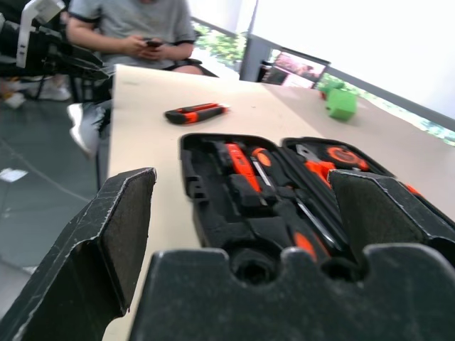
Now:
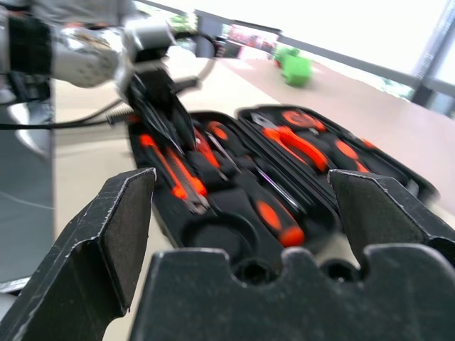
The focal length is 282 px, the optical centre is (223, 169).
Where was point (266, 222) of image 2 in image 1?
hidden
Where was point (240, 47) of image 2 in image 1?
[286, 74]
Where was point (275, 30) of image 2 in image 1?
[323, 62]
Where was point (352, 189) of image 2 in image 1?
on the gripper
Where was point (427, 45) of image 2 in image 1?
out of view
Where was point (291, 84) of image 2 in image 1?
[334, 118]
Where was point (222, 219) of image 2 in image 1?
[258, 244]
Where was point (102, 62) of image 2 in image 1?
moved
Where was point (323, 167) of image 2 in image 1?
hidden
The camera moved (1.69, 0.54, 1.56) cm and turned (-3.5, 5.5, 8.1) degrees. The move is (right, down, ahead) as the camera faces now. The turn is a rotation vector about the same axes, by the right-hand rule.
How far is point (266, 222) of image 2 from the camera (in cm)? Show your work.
In image 1: hidden, so can't triangulate
Estimated depth ~ 23.6 cm
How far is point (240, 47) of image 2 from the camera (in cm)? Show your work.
In image 1: (286, 74)
Lens distortion: small
Without the rotation = (286, 74) rotated by (3.5, -5.5, -8.1) degrees = (244, 50)
Disparity in x = 244 - 240 = 4 px, too small to triangulate
Estimated depth ~ 107.5 cm
